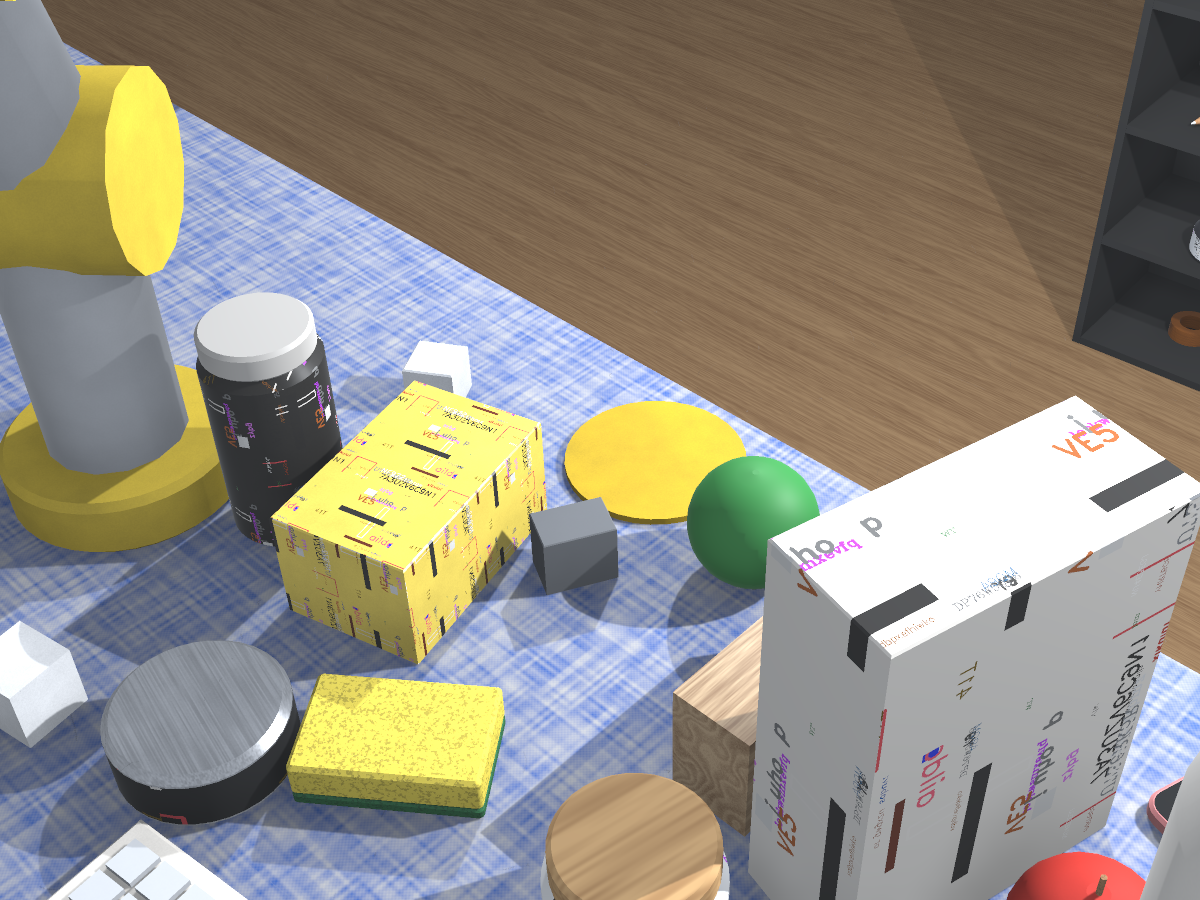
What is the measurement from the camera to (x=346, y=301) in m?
0.971

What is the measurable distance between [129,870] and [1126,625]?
0.412 meters

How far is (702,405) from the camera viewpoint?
0.878m

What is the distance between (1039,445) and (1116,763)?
15.8cm

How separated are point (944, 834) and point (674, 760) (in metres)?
0.138

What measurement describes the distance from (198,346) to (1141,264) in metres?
1.618

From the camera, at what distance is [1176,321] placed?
1.946m

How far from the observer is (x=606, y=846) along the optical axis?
496 millimetres

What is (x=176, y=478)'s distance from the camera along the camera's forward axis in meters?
0.788

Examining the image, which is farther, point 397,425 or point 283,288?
point 283,288

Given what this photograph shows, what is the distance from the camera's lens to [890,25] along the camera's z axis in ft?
8.903

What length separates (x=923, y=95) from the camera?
8.217 ft

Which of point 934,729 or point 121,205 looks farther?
point 121,205

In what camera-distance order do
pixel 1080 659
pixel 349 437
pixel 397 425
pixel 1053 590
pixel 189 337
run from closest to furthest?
1. pixel 1053 590
2. pixel 1080 659
3. pixel 397 425
4. pixel 349 437
5. pixel 189 337

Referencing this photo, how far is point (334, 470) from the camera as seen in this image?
29.29 inches

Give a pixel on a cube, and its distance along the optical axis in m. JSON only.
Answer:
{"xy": [439, 367], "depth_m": 0.863}

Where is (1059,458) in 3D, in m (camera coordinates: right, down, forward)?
(0.164, 0.003, 0.535)

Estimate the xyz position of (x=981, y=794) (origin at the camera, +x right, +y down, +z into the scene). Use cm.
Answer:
(14.2, 12.9, 55.9)

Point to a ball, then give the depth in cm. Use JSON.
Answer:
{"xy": [745, 516], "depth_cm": 71.9}
